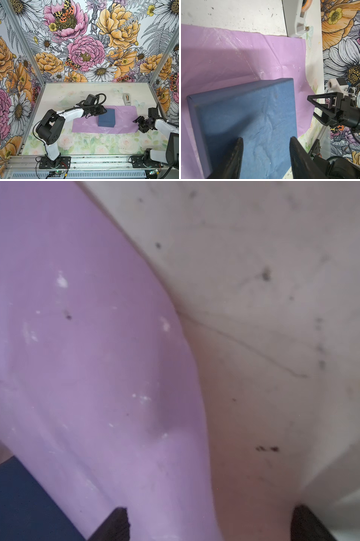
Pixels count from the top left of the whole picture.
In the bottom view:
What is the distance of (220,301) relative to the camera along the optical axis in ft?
0.251

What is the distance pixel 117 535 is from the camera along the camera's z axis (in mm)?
78

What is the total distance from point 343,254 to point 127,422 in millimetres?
106

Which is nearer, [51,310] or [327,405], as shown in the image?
[327,405]

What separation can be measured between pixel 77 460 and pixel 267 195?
167 mm

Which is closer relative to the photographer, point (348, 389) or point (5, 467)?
point (348, 389)

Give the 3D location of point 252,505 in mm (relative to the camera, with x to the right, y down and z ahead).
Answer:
(30, 57, 99)

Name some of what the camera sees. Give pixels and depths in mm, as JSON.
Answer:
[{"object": "paper", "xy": [75, 357], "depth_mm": 126}]

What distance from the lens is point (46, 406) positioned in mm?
161

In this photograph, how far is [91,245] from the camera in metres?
0.096

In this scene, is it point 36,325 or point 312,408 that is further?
point 36,325

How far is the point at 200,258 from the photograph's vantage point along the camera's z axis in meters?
0.076

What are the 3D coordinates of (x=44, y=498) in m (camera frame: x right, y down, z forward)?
(-0.111, 0.107, 0.218)

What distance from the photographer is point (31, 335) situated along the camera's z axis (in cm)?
13.9

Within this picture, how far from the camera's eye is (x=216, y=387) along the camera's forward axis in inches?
3.50

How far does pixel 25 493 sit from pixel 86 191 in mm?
216

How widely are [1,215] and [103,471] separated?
0.126 meters

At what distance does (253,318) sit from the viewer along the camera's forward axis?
7.3 cm
